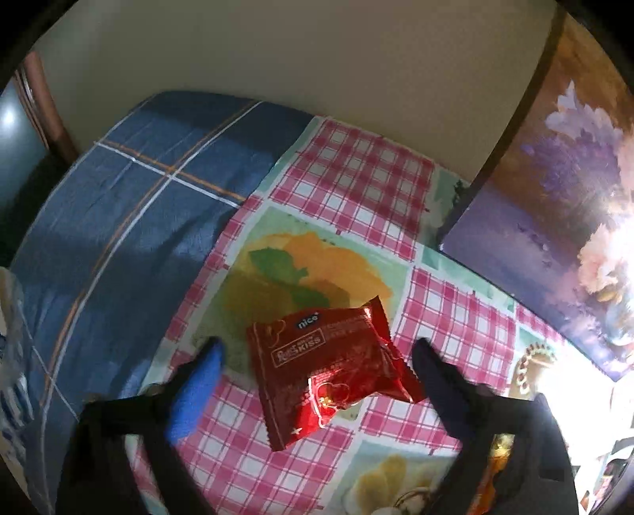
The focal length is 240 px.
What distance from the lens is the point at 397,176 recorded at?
0.679 feet

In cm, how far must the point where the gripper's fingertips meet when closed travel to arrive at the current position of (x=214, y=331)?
6.4

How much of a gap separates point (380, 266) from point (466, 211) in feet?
0.250

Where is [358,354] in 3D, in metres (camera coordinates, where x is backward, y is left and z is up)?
(-0.104, -0.019, -0.037)

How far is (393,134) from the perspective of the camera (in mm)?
220

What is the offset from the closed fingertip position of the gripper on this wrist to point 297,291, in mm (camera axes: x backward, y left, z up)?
(-25, 11, 22)

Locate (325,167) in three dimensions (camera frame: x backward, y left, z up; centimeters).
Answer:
(-20.0, -0.8, 9.2)

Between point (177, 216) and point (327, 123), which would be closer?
point (177, 216)

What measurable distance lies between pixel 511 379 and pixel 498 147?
185mm

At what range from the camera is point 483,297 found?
0.557 ft

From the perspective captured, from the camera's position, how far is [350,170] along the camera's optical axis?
203mm

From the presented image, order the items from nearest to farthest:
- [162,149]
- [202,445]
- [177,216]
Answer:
[202,445], [177,216], [162,149]

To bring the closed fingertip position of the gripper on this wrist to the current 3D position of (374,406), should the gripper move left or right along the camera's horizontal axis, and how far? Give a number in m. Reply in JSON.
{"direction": "right", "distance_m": 0.037}

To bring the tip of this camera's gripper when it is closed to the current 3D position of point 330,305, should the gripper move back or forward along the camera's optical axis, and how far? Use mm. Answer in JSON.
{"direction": "forward", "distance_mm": 24}

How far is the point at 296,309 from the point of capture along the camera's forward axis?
0.150 m

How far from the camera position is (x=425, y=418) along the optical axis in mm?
130

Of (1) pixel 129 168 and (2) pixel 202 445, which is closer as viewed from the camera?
(2) pixel 202 445

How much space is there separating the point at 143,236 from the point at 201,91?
24.9 centimetres

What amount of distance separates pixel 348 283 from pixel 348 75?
0.689 feet

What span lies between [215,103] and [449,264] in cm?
31.8

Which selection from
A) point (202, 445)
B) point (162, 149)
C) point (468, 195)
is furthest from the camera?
point (162, 149)

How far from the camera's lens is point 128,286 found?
141 millimetres

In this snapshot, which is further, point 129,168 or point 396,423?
point 129,168

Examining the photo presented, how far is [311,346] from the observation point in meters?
0.106

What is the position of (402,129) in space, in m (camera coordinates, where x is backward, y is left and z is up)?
(-0.212, -0.091, 0.150)

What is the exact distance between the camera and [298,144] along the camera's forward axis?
209mm

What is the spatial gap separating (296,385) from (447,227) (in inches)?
6.13
